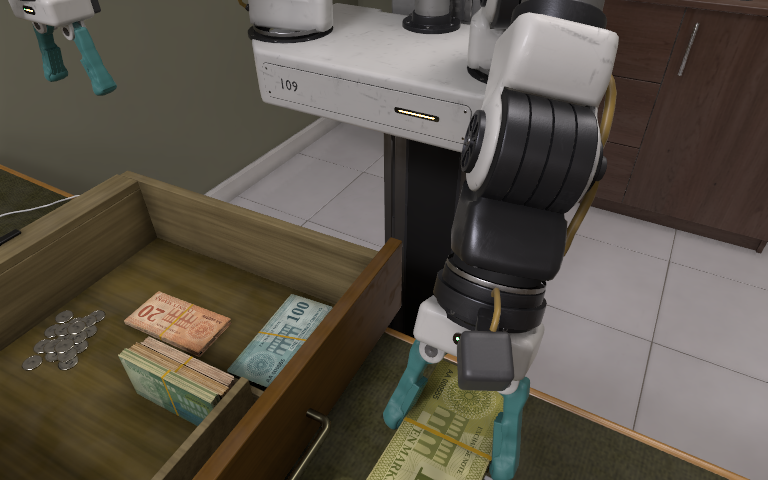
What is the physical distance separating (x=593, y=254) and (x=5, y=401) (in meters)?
1.878

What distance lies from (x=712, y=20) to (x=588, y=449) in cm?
165.1

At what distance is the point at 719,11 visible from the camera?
164.2 cm

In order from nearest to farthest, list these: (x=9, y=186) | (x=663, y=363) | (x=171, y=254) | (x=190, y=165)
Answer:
(x=171, y=254) < (x=9, y=186) < (x=663, y=363) < (x=190, y=165)

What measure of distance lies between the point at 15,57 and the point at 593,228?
204.7 cm

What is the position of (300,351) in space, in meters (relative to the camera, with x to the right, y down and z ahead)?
(-0.086, 0.115, 0.535)

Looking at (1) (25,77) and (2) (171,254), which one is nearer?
(2) (171,254)

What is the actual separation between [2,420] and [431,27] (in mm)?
752

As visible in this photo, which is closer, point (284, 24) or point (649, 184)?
point (284, 24)

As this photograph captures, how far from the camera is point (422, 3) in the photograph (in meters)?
0.764

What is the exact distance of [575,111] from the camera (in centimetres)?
28.5

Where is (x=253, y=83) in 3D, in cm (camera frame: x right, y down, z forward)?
(-56.2, -67.4, 224.1)

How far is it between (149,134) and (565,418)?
68.27 inches

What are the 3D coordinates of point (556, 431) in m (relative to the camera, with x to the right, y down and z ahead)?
(0.198, 0.219, 0.596)

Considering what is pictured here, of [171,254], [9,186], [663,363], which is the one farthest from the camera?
[663,363]

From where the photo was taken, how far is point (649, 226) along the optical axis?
214.6 cm

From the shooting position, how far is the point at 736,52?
167.8 centimetres

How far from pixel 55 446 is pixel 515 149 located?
597mm

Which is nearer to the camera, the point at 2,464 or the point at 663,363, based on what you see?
the point at 2,464

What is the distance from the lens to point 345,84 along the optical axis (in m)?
0.675

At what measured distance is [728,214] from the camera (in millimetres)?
1963

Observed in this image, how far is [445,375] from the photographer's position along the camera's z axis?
394 millimetres

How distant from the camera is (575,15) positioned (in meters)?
0.276
